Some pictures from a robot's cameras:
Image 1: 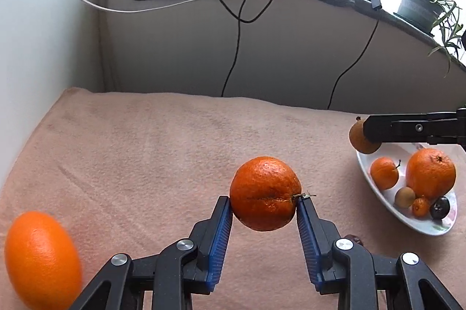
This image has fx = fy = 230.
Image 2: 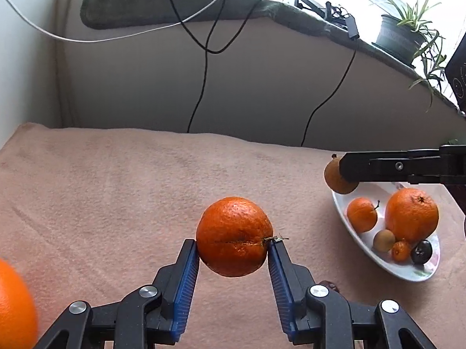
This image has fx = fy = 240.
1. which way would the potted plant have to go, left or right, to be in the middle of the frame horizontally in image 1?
left
